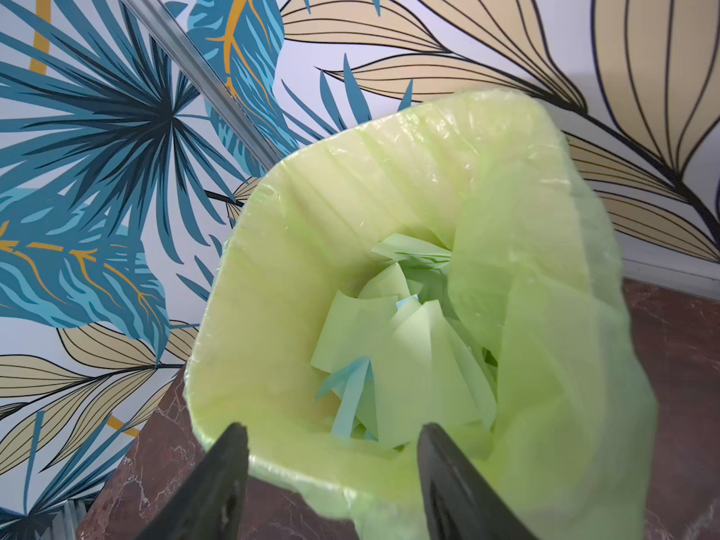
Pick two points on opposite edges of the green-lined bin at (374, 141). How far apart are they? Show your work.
True size ≈ 21.3 cm
Opposite edges: (204, 315), (628, 315)
Size in pixels = 628 − 204 = 424 px
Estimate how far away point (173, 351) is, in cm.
64.2
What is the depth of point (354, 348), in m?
0.269
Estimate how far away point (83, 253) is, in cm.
48.4
